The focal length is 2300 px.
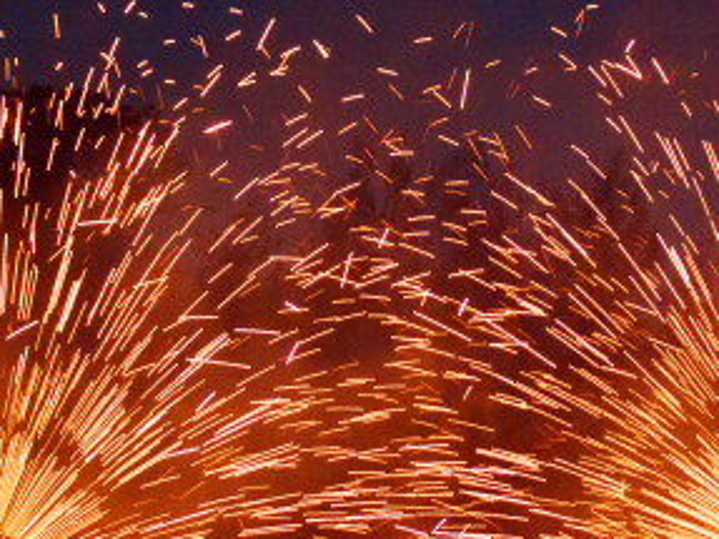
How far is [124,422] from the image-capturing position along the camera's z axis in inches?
715

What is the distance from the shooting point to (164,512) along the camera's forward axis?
19.2 m

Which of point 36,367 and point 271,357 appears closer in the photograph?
point 36,367

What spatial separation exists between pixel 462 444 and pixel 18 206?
5447 mm

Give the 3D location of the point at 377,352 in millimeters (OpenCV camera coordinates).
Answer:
(229, 1073, 29845)

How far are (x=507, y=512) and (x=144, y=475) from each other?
5.35 m

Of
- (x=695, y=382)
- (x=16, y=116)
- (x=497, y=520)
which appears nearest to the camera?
(x=695, y=382)

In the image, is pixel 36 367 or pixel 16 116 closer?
pixel 36 367

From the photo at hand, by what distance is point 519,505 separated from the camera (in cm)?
2326

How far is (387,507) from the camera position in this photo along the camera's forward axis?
22.7m

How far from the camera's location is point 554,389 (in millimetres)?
28673

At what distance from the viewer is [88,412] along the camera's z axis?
17539mm

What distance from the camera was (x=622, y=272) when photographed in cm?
3446

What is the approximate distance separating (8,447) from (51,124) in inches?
372

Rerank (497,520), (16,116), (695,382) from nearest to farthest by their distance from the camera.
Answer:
(695,382)
(497,520)
(16,116)

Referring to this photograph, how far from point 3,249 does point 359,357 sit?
9.54 metres

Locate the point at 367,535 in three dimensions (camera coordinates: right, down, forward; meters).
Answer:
(0.07, 2.56, 22.12)

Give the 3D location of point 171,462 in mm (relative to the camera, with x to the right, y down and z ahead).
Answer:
(-1640, 1687, 20165)

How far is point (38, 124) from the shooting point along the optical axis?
86.7 feet

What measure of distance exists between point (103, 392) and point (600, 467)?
430 centimetres

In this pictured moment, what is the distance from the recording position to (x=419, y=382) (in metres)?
26.3

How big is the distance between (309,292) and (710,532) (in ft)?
39.1
